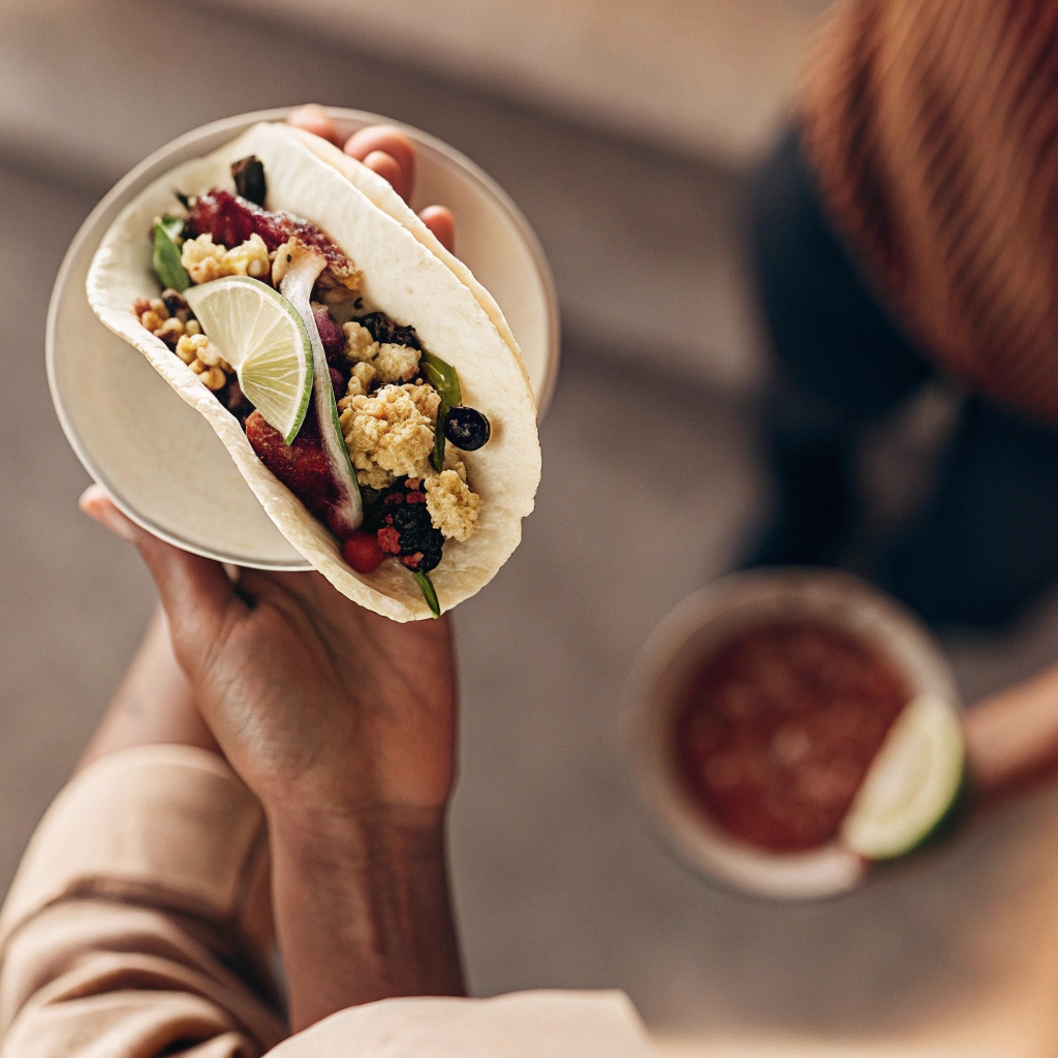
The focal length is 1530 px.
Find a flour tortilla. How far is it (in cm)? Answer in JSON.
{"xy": [387, 291], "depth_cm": 47.9}
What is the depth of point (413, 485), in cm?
46.8
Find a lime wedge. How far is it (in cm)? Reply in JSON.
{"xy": [260, 345], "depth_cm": 46.1}
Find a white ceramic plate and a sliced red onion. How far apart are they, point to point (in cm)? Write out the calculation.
White ceramic plate: at (173, 434), depth ≈ 49.2 cm
Sliced red onion: at (323, 392), depth ≈ 45.9 cm
Difference across the image ≈ 5.4 cm
Depth difference = 49.2 - 45.9 = 3.3 cm
Straight-line distance = √(difference across the image² + depth difference²) = √(5.4² + 3.3²) = 6.3 cm
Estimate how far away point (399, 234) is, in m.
0.47
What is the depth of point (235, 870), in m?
0.54
